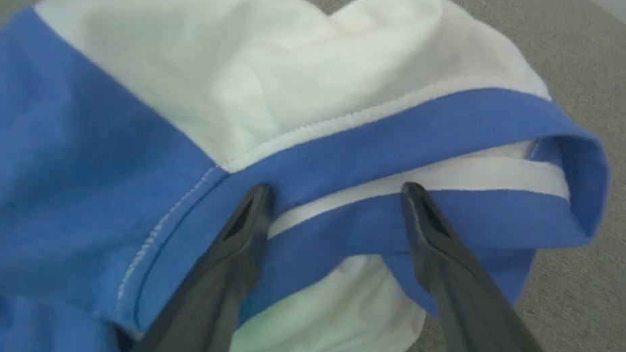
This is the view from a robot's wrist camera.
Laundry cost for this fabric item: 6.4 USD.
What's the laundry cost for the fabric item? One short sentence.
The laundry cost is 6.4 USD.
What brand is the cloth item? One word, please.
Unknown
Could you estimate how far the surface at <310, 327> is from the camera? Report lengths in inches.
4.9in
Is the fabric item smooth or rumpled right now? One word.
Rumpled
how far away is the surface at <427, 86> from the camera in this shot
Report lengths in inches.
4.0in
Between the surface at <614, 311> and the spot at pixel <432, 126>, which is at greater depth?
the surface at <614, 311>
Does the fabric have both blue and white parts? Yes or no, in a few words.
Yes, blue and white.
For this image, determine the depth of the surface at <410, 79>. Report lengths in inches.
3.8in
